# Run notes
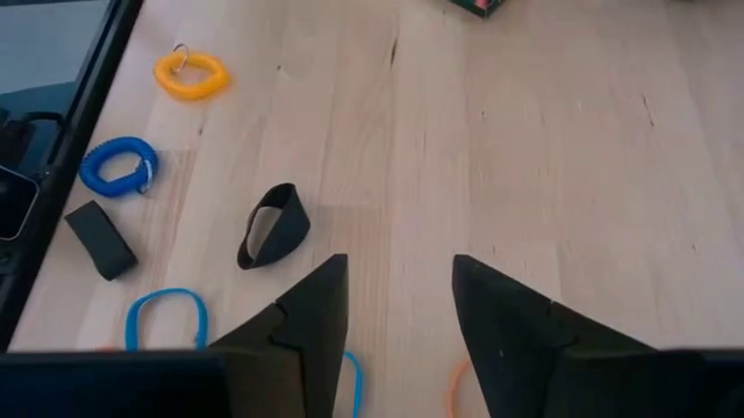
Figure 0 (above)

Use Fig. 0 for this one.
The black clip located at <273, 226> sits 0.128 m from the gripper's fingertips.
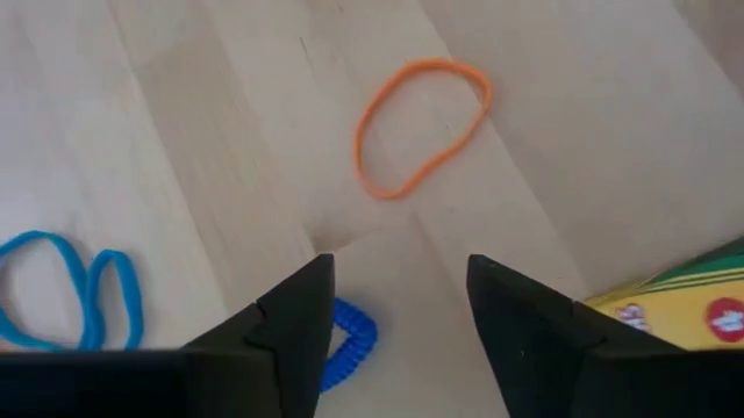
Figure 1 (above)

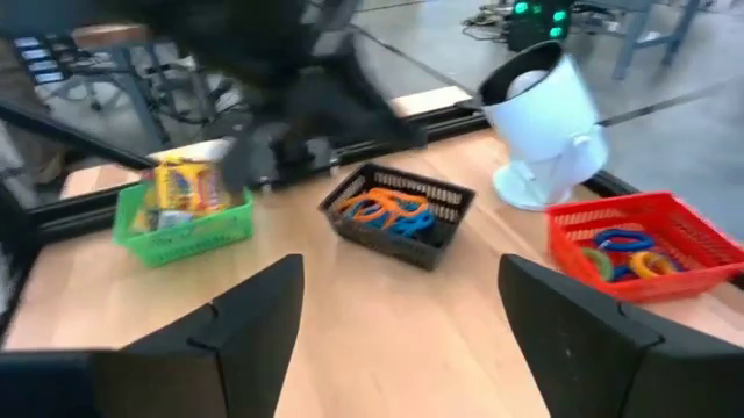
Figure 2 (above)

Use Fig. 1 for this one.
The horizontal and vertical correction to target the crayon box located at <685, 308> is 0.099 m to the right and 0.024 m down.
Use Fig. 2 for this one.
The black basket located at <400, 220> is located 0.319 m from the end effector's fingertips.
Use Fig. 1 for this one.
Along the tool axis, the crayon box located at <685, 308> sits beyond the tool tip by 0.015 m.
